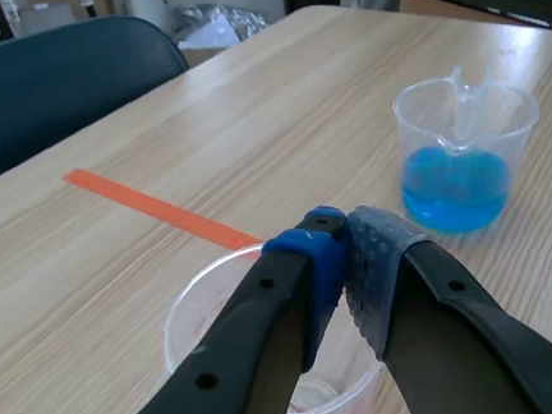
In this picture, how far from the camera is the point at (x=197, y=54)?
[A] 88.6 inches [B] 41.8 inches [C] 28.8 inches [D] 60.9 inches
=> A
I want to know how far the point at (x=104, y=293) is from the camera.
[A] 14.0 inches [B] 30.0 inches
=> A
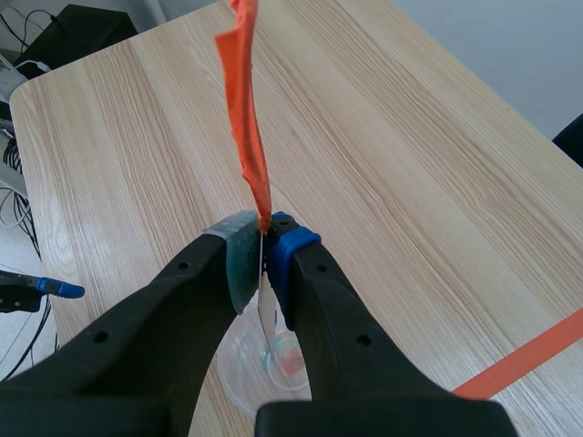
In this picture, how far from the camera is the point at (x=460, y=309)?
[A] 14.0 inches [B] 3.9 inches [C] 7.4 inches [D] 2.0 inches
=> A
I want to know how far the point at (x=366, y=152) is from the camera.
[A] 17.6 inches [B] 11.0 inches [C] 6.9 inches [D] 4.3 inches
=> A
